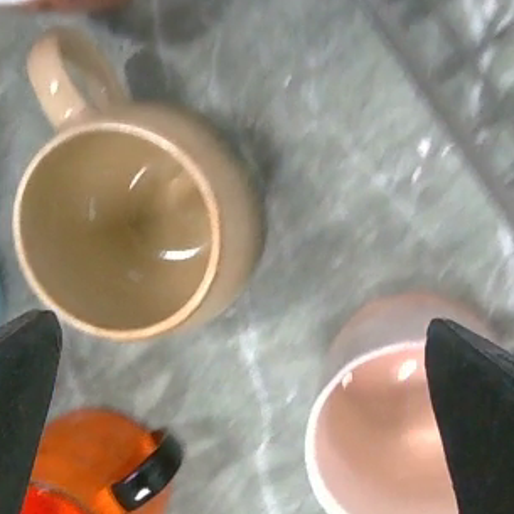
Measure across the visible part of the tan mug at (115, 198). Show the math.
Real size: about 9.3 cm
Edge pixels: (42, 299), (180, 109)
Size in pixels = sqrt((180 - 42)^2 + (299 - 109)^2) = 235 px
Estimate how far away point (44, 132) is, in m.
0.34
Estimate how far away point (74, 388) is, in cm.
36.7
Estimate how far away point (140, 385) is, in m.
0.36
